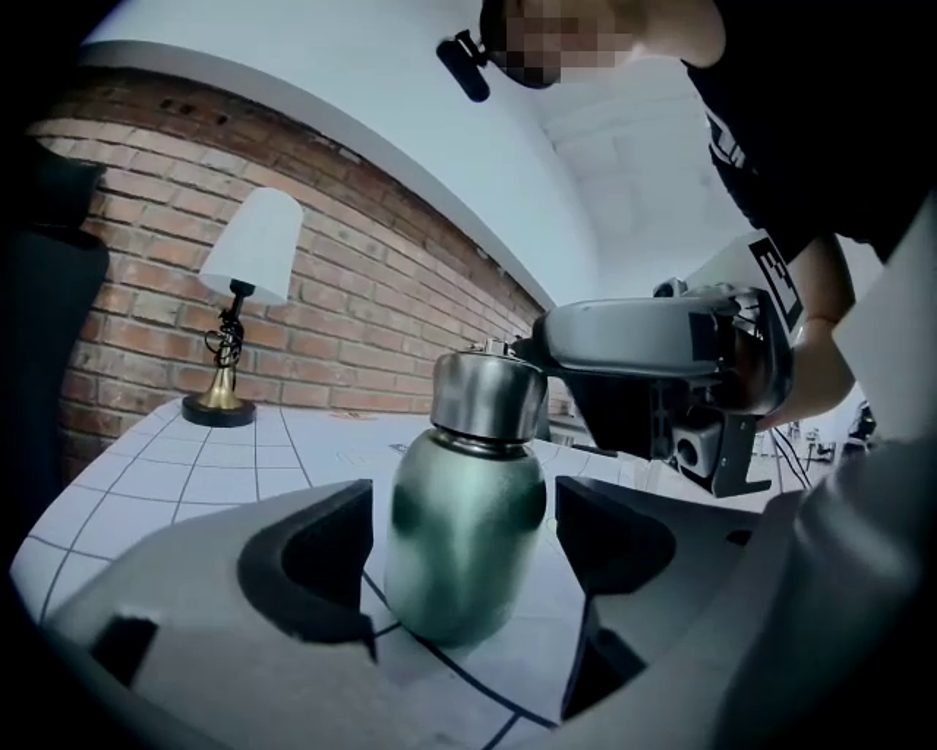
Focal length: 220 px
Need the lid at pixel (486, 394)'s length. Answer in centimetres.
4.4 cm

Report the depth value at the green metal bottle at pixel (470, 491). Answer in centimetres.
7.2 cm

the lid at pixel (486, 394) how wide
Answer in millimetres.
31 mm

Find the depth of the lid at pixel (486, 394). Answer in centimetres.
8.0 cm

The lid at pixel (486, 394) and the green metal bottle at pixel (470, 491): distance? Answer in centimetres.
3.5 cm

